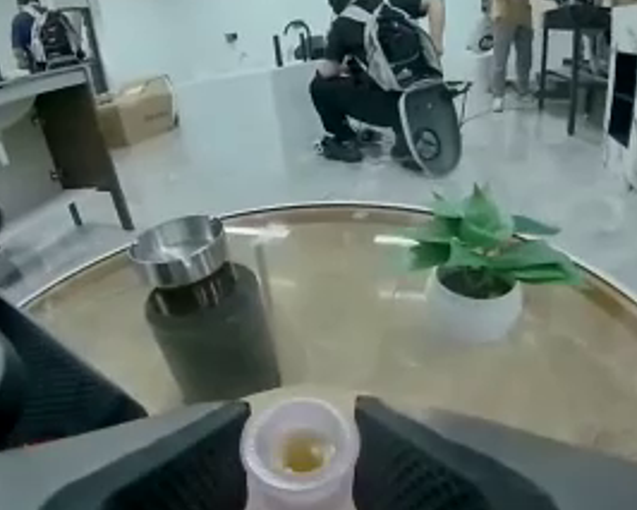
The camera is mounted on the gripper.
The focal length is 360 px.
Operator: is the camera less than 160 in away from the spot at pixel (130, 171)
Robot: Yes
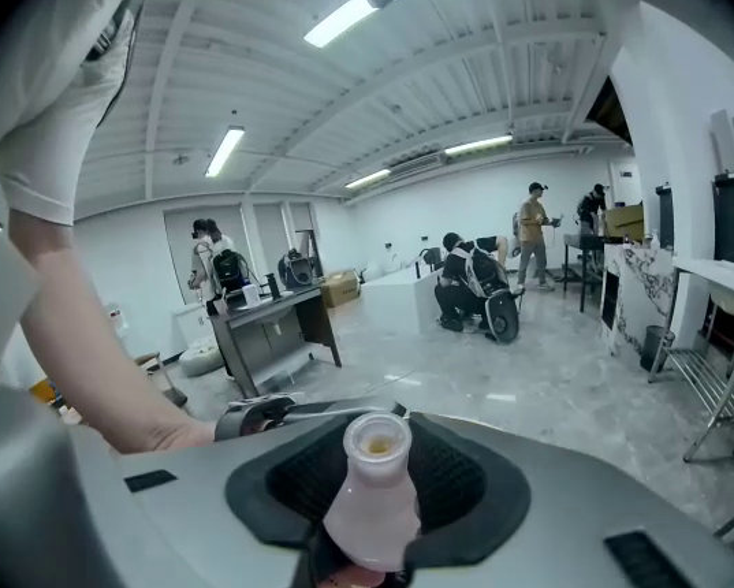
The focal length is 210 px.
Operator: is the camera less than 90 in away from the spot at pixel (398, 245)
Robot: No
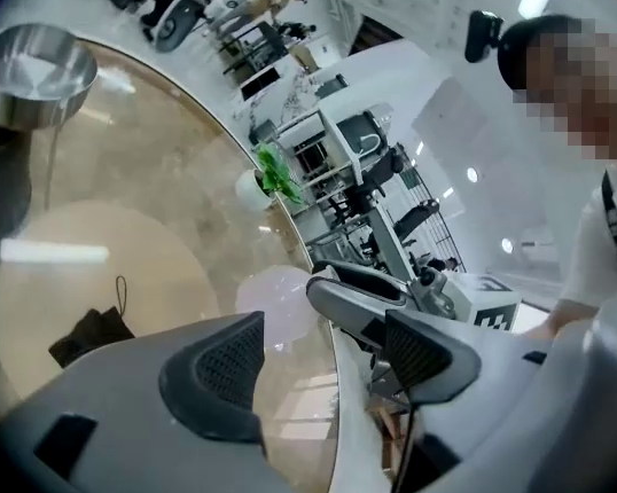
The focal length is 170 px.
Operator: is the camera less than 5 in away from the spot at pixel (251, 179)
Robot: No
